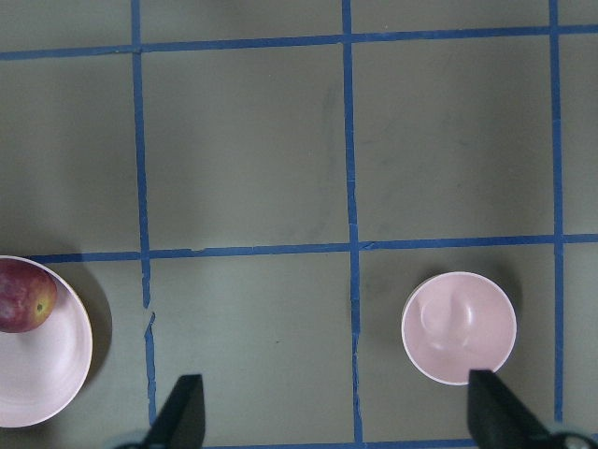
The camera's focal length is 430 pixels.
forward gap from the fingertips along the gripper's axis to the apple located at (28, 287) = 28.1 centimeters
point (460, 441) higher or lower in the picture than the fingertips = lower
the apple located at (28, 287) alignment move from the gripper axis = 29.6 centimeters to the left; 3.6 centimeters down
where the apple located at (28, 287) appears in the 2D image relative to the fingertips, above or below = above
